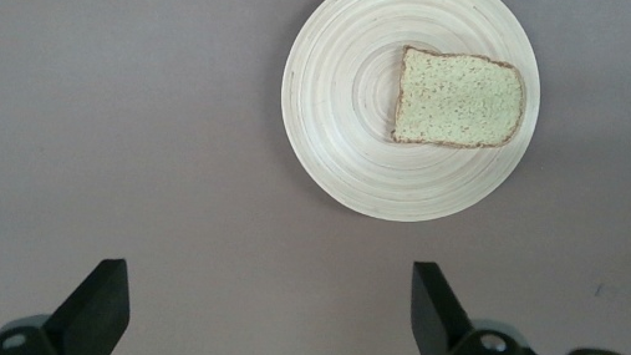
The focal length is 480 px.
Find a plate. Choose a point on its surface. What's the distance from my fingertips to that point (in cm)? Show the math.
Where the fingertips would meet: pixel (269, 290), depth ≈ 16.4 cm
Plate: pixel (344, 59), depth ≈ 59.1 cm
Ahead = object depth - fingertip depth = 59.1 - 16.4 = 42.7 cm
Right of the fingertips ≈ 6.4 cm
Down from the fingertips ≈ -12.1 cm
Distance = sqrt(ahead^2 + right^2 + down^2) = sqrt(42.7^2 + 6.4^2 + (-12.1)^2) = 44.8 cm
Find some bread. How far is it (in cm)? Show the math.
Pixel: (461, 101)
Opposite edges: (399, 93), (523, 110)
Span in pixels = sqrt((523 - 399)^2 + (110 - 93)^2) = 125 px
Physical span ≈ 14.4 cm
Distance from the camera = focal length * physical span / span in pixels = 480 * 14.4 / 125 = 55.3 cm
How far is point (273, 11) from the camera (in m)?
0.608
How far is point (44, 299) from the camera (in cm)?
65.6
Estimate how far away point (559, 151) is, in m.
0.609
